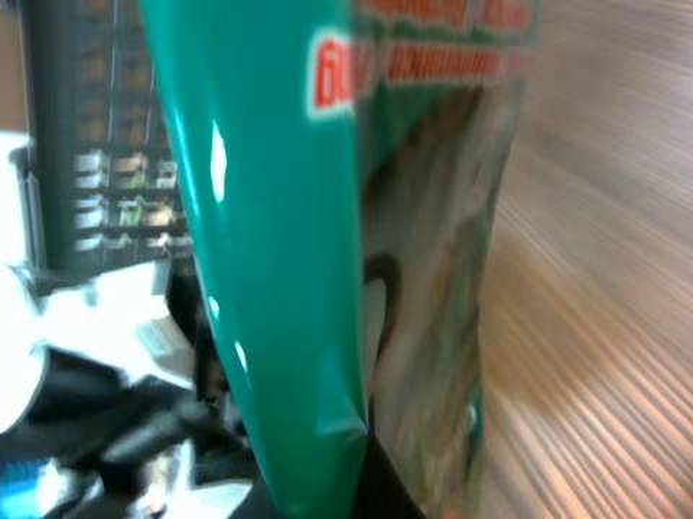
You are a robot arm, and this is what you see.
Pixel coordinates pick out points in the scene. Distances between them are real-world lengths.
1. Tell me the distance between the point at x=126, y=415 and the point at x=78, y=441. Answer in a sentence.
The point at x=78, y=441 lies at a distance from the point at x=126, y=415 of about 3.0 centimeters.
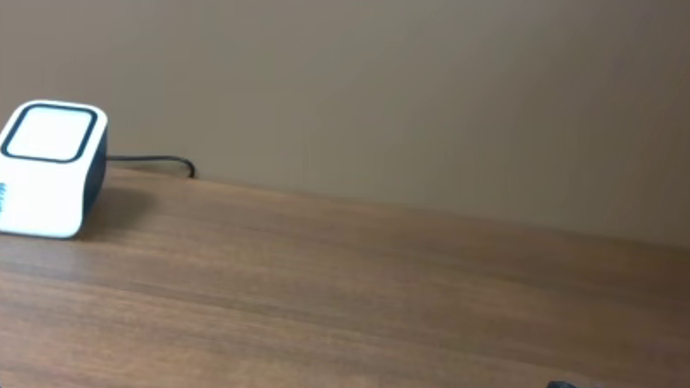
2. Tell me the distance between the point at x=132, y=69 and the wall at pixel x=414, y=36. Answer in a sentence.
The wall at pixel x=414, y=36 lies at a distance from the point at x=132, y=69 of about 29.7 centimeters.
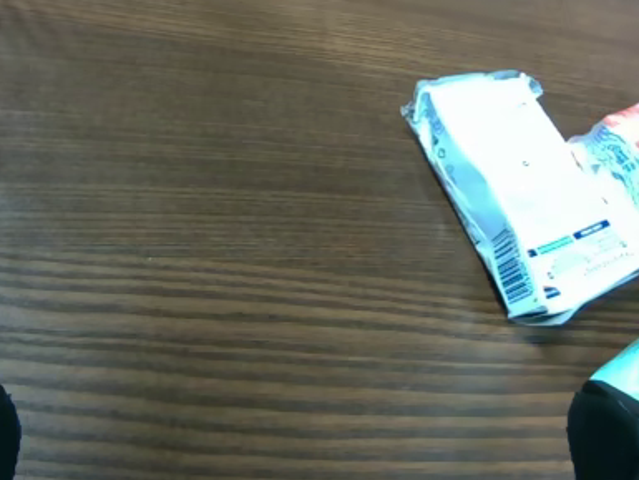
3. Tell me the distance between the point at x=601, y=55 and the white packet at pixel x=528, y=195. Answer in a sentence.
The white packet at pixel x=528, y=195 lies at a distance from the point at x=601, y=55 of about 17.1 centimeters.
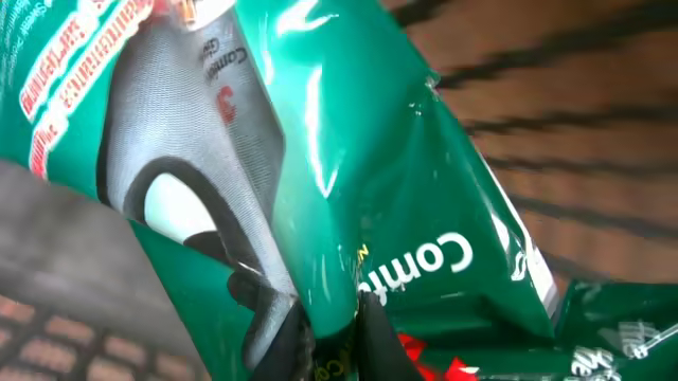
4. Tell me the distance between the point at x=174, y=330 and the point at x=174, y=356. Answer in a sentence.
The point at x=174, y=356 lies at a distance from the point at x=174, y=330 of about 1.7 centimeters.
